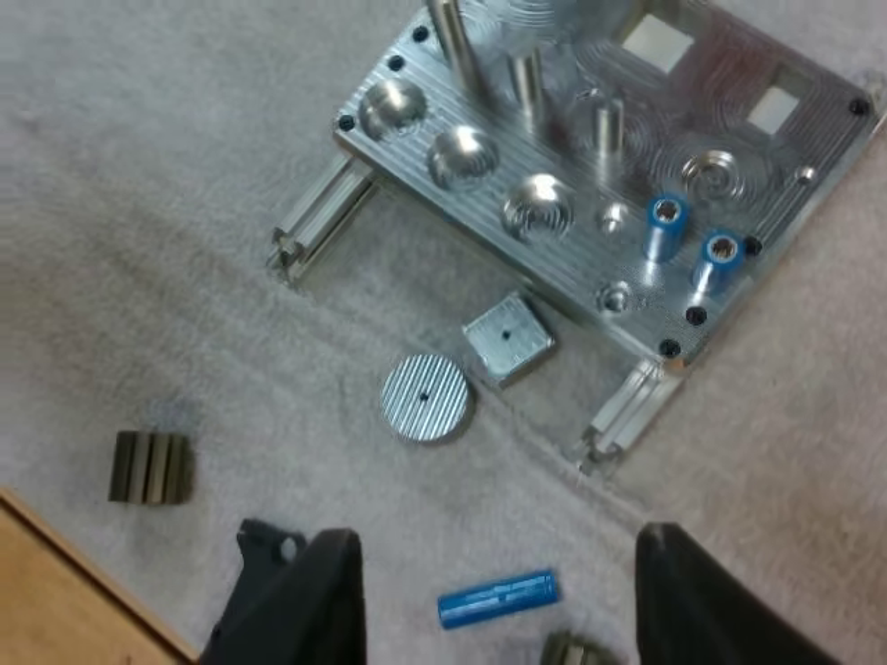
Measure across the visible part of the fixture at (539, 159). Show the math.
Actual size: about 24.7 cm
Edge pixels: (380, 59), (750, 293)
Apparent size = sqrt((750 - 380)^2 + (293 - 59)^2) = 438 px
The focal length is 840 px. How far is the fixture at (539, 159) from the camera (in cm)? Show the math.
Distance = focal length * actual size / apparent size = 840 * 24.7 / 438 = 47.4 cm
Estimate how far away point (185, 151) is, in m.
0.567
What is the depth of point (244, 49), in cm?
57.8
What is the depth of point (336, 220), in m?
0.522
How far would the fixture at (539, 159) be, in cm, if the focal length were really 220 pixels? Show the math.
Distance = focal length * actual size / apparent size = 220 * 24.7 / 438 = 12.4 cm
